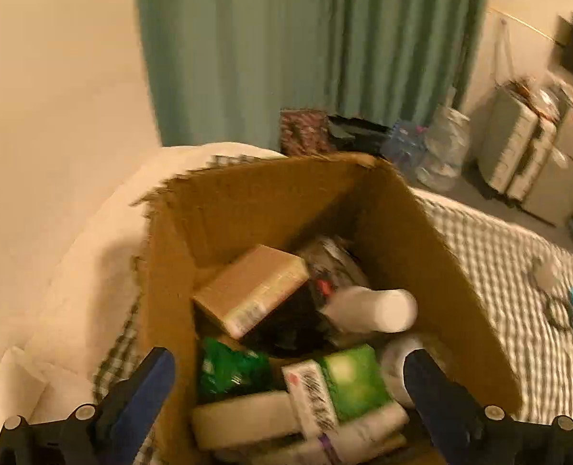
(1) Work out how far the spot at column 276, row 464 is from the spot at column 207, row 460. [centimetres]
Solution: Approximately 6.4 cm.
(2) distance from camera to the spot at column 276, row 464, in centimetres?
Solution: Estimated at 15.5 cm.
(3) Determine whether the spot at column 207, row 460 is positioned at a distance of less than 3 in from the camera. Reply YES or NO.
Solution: NO
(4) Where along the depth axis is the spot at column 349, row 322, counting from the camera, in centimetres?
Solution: Looks like 25.1 cm.
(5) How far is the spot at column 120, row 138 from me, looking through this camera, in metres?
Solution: The camera is 0.391 m from the spot at column 120, row 138.
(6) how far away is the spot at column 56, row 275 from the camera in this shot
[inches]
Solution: 12.6 in, roughly.
